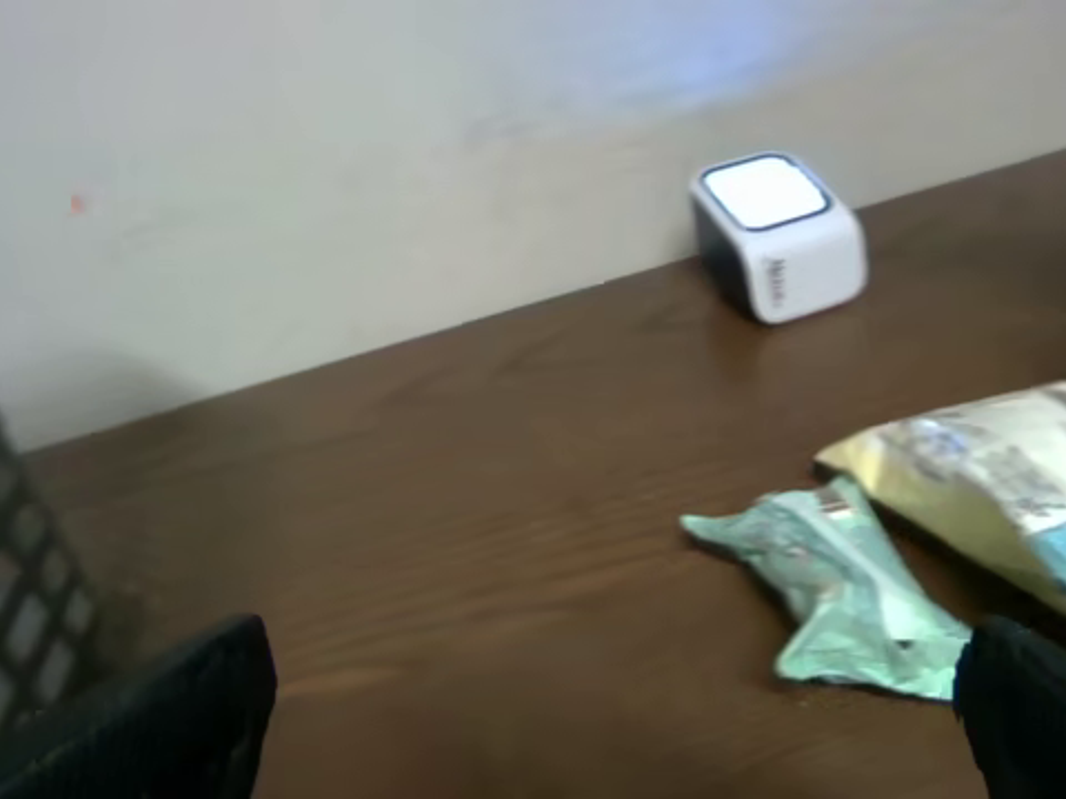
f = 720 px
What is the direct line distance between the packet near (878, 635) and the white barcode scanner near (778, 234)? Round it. 30 centimeters
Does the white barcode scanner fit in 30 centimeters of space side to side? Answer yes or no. yes
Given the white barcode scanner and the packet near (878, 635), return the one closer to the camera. the packet
